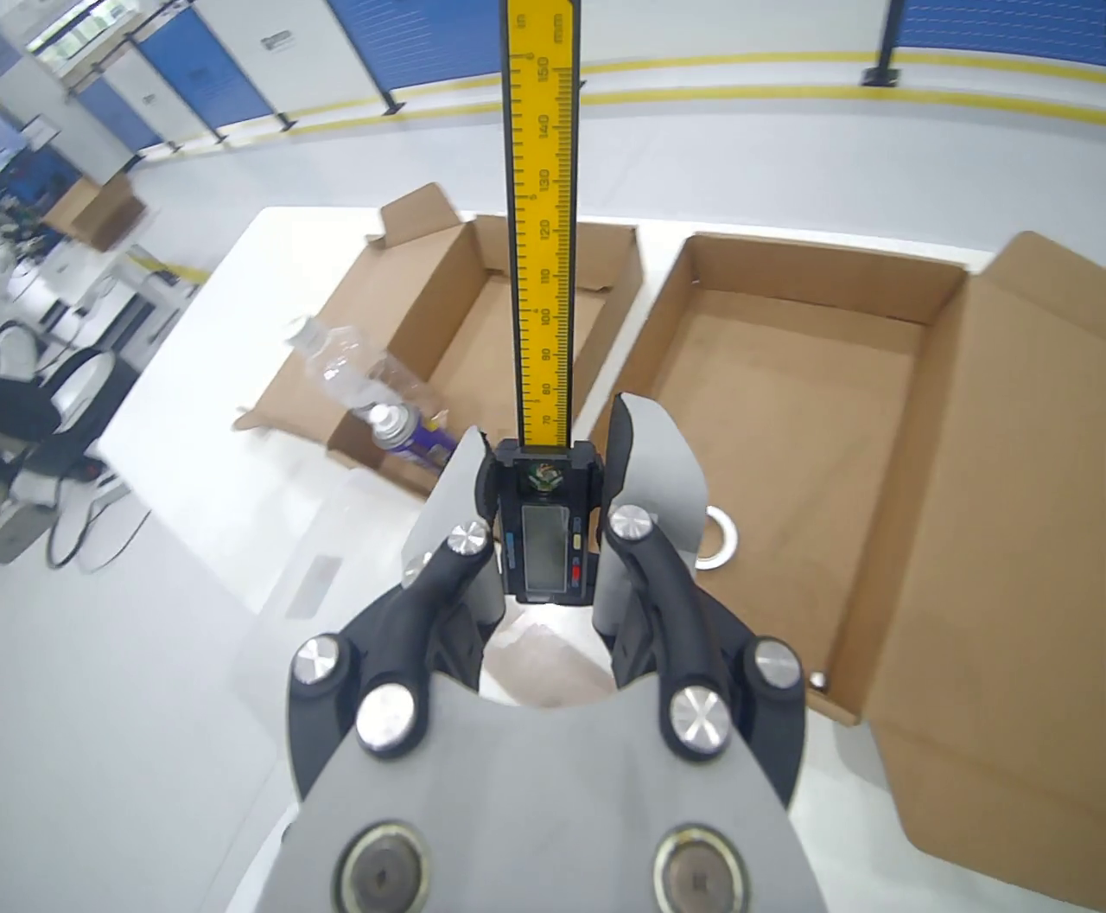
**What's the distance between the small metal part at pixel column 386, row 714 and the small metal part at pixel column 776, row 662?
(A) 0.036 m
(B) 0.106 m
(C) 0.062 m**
(C) 0.062 m

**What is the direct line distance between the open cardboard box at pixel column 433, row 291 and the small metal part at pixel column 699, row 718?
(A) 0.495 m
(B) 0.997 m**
(A) 0.495 m

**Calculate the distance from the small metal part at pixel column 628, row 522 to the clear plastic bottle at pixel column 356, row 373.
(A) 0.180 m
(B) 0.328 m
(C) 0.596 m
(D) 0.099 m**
(B) 0.328 m

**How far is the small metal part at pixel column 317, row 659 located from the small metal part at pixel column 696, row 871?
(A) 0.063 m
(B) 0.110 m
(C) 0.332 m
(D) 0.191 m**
(A) 0.063 m

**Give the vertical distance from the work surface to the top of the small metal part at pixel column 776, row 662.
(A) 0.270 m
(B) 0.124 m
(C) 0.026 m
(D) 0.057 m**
(A) 0.270 m

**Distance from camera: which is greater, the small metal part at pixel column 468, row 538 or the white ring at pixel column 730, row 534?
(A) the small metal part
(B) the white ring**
(B) the white ring

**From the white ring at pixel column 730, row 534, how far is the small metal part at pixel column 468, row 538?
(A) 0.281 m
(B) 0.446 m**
(A) 0.281 m

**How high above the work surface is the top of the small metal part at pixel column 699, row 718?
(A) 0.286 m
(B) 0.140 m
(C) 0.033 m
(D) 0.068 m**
(A) 0.286 m

